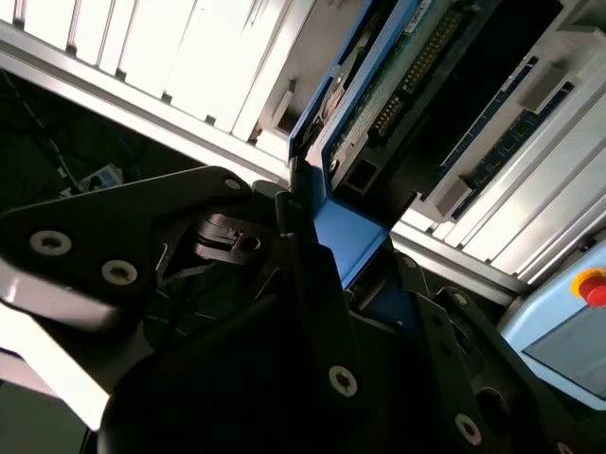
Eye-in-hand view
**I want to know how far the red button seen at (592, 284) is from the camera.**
Roughly 14.1 in

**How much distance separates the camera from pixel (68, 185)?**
Roughly 50.1 in

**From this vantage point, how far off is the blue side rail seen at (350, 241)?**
Roughly 5.0 in

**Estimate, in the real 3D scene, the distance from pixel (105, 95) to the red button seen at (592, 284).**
Roughly 18.9 in

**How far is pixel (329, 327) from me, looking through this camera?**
Roughly 2.9 in

